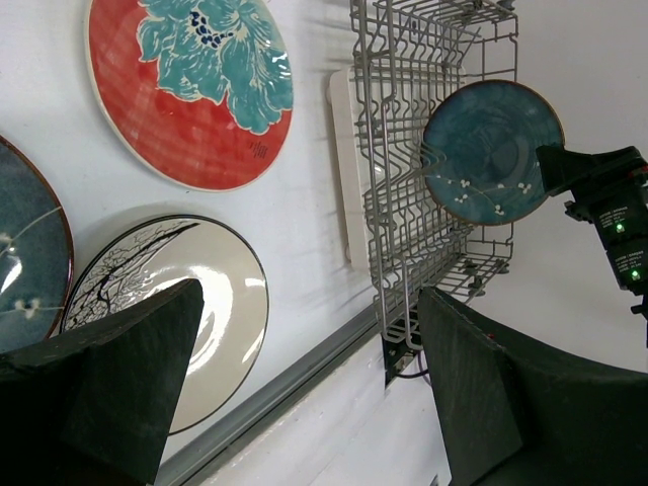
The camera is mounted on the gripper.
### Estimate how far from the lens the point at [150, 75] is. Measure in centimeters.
34.3 centimeters.

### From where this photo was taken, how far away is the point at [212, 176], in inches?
15.3 inches.

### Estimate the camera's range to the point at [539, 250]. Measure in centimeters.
85.1 centimeters.

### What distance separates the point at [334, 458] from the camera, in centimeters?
64.0 centimeters.

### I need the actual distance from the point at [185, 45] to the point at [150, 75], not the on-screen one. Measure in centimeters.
4.9 centimeters.

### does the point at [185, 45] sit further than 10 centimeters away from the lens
Yes.

